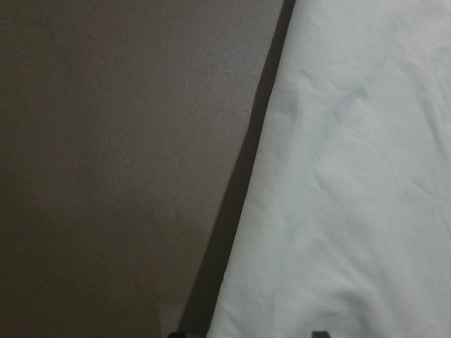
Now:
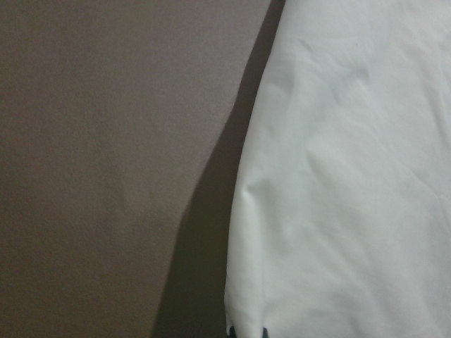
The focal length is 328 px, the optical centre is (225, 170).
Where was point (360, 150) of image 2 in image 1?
[362, 163]
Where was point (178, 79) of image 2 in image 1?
[197, 110]
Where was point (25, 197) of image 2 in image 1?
[72, 224]
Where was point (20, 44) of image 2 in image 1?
[62, 90]
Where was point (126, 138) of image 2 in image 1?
[154, 166]
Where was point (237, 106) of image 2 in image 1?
[249, 130]
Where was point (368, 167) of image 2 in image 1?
[370, 178]
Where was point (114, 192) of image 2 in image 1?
[146, 215]
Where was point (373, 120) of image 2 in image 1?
[373, 135]
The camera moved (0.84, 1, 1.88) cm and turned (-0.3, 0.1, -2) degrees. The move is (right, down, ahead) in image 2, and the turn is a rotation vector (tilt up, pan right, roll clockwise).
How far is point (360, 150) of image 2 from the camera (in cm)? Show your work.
In image 1: (362, 163)
Lens distortion: small
Without the rotation = (362, 163) rotated by (0.3, -0.1, 2) degrees = (362, 166)
Parallax in y = 166 - 150 = 16 px
Pixels from centre = 166 - 170 = -4 px
Depth = (focal length * move down - pixels from centre * move ahead) / parallax = (328 * 1 - (-4) * 1.88) / 16 = (328 - (-7.52)) / 16 = 335.52 / 16 = 21.0 cm
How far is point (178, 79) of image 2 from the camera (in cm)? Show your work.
In image 1: (197, 110)
Lens distortion: small
Without the rotation = (197, 110) rotated by (0.3, -0.1, 2) degrees = (199, 107)
Parallax in y = 107 - 79 = 28 px
Pixels from centre = 107 - 170 = -63 px
Depth = (focal length * move down - pixels from centre * move ahead) / parallax = (328 * 1 - (-63) * 1.88) / 28 = (328 - (-118.44)) / 28 = 446.44 / 28 = 15.9 cm
